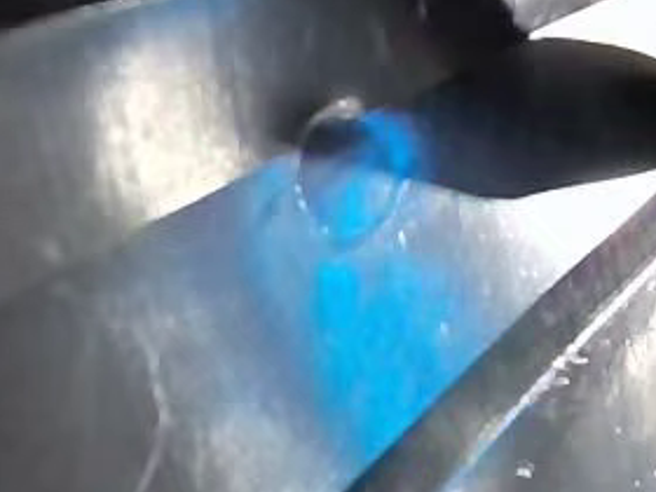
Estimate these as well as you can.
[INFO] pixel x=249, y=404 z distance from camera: 94 mm
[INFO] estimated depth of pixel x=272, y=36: 91 mm
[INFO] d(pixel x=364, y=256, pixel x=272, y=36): 31 mm
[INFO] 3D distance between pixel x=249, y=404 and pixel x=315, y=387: 8 mm
